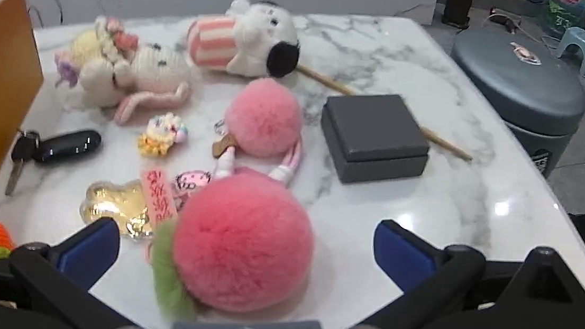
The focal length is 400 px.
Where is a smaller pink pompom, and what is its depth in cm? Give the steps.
Position in the image: (265, 116)
Opposite edges: (240, 91), (289, 148)
Size in the image = √((289 - 240)² + (148 - 91)²) = 75 px
True size ≈ 5.9 cm
Depth = focal length × true size / size in the image = 400 × 5.9 / 75 = 31.5 cm
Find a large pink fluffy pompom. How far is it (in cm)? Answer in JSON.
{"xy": [244, 256], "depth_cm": 19.3}
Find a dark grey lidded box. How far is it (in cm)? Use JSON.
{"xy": [373, 129], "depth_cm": 29.7}
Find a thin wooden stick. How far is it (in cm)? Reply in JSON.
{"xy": [451, 147], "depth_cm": 32.3}
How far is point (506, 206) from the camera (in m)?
0.268
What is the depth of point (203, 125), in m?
0.351
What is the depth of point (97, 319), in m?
0.063
